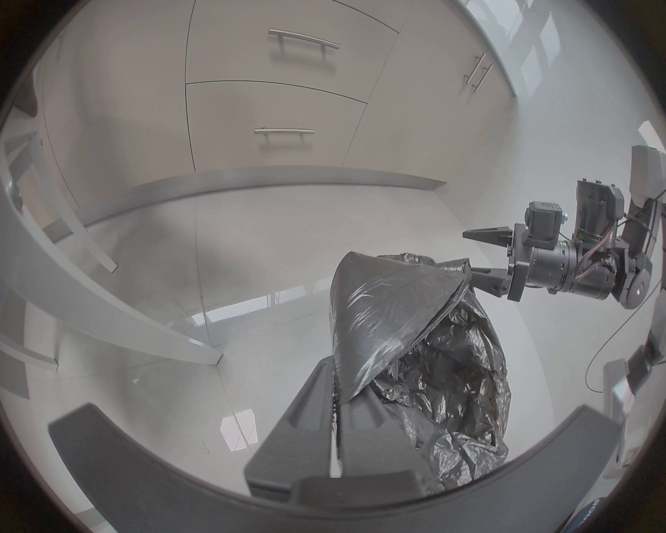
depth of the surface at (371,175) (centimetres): 74
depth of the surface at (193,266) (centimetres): 36
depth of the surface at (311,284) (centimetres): 43
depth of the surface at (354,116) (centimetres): 42
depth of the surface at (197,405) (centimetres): 23
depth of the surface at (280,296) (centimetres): 39
